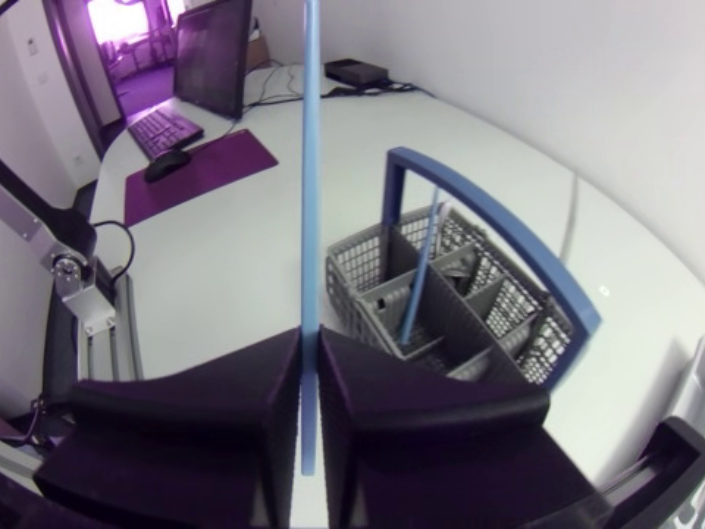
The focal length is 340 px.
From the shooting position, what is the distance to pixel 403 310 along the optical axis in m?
0.33

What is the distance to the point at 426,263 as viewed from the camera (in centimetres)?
29.8

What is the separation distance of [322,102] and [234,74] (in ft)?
0.90

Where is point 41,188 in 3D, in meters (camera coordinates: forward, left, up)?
(1.489, 2.092, 0.494)

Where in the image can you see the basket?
(363, 287)

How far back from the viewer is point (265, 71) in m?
1.25

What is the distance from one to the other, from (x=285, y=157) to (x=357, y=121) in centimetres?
23.4

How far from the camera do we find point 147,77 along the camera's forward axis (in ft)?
13.08

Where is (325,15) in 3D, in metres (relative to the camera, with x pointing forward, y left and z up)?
(1.149, 0.086, 1.072)

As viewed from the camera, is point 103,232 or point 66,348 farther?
point 66,348

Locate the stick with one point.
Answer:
[309,175]

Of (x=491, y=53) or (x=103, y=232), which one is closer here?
(x=103, y=232)

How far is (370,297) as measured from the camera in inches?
11.71

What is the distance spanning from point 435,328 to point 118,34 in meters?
5.25

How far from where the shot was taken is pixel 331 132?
74.8 cm

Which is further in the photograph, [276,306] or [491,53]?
[491,53]

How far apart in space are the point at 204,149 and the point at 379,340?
0.71 metres

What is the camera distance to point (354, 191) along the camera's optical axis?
0.58 meters

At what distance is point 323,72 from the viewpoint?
1117 mm
